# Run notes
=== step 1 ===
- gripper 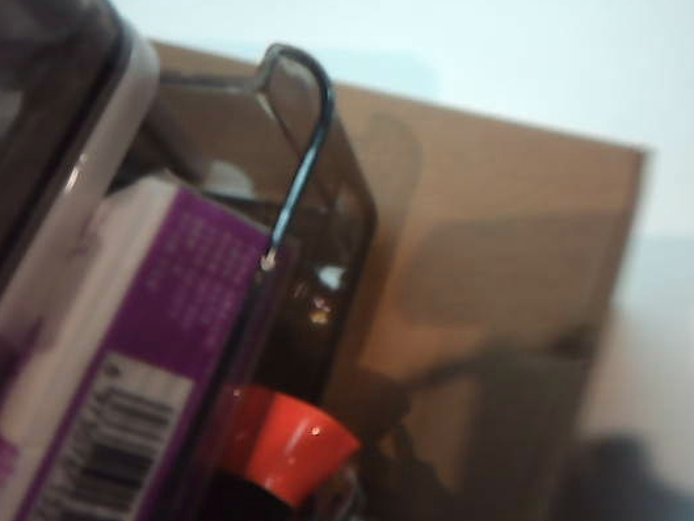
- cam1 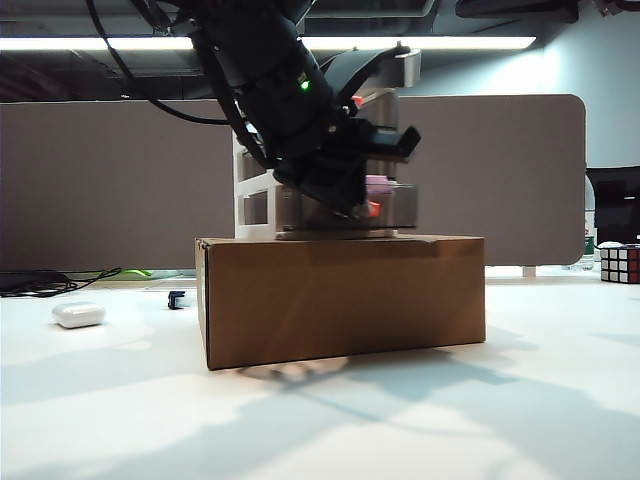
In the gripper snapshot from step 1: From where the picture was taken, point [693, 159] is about 23 cm away.
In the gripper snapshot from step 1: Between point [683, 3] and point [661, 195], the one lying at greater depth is point [683, 3].
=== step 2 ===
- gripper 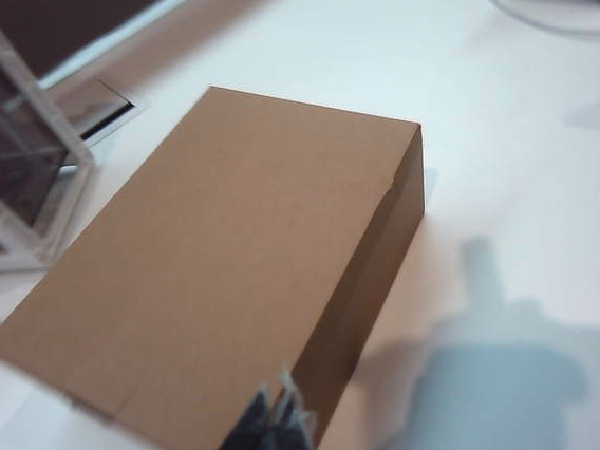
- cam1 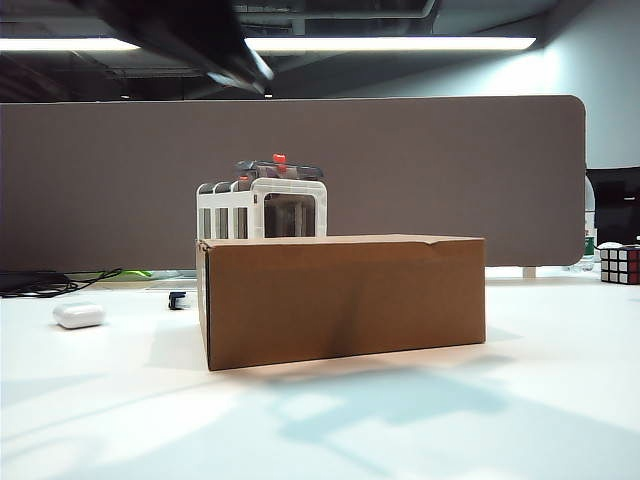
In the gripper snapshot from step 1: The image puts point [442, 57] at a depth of 29 cm.
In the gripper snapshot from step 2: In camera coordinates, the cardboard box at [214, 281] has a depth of 26 cm.
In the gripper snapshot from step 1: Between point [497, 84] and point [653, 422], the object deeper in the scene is point [497, 84].
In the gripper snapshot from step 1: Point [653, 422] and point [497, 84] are 16 cm apart.
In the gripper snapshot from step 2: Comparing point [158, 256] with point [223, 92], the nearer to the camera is point [158, 256].
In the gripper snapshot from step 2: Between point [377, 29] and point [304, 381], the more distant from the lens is point [377, 29].
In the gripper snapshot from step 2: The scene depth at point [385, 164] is 28 cm.
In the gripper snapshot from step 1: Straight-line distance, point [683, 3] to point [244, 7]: 23 cm.
